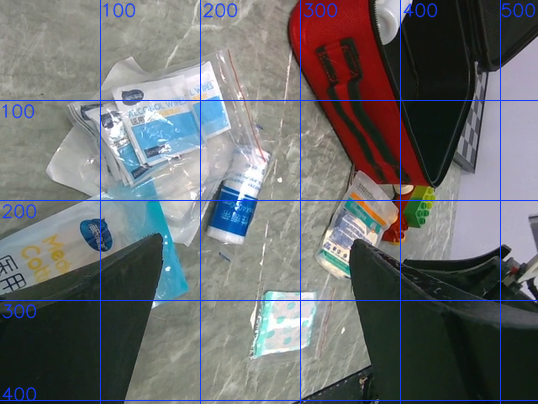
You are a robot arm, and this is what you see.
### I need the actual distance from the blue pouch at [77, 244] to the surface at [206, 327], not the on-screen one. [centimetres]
14.2cm.

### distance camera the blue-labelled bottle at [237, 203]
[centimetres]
26.3cm.

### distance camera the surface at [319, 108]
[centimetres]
36.7cm.

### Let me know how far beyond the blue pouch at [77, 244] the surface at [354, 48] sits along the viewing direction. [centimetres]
9.4cm.

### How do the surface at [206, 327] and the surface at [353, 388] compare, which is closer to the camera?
The surface at [206, 327].

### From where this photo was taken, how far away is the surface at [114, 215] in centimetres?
20.7cm.

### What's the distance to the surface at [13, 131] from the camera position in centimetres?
18.3cm.

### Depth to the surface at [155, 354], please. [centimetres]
25.7cm.

